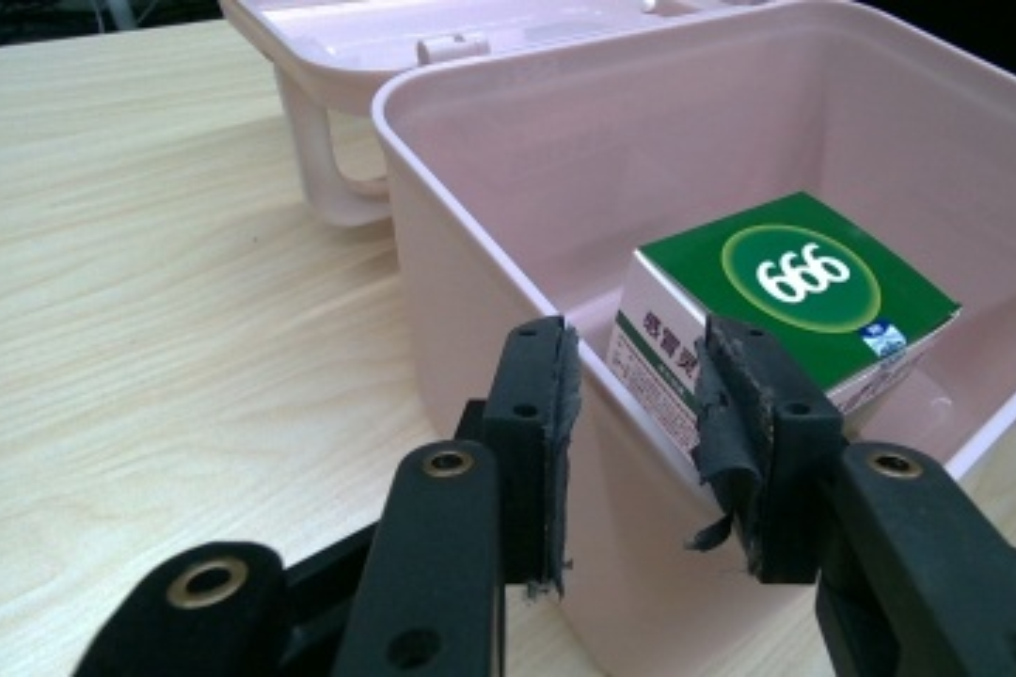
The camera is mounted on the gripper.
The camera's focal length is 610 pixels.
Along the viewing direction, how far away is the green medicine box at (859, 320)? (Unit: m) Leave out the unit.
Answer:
0.193
